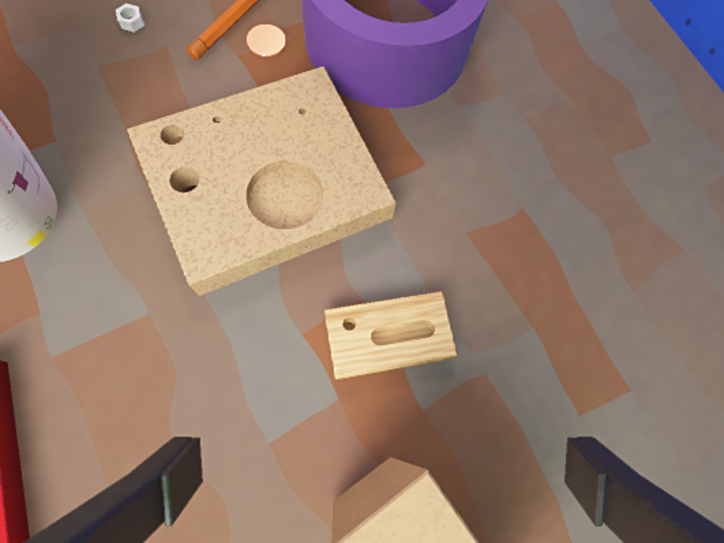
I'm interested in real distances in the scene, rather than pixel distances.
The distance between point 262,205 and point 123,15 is 6.1 inches.
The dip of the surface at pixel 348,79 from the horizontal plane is 90°.
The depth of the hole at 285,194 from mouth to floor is 0.3 inches.
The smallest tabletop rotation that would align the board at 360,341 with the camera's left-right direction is 10°.
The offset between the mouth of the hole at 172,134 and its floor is 0.4 inches.
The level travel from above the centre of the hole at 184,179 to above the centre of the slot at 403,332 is 5.3 inches.
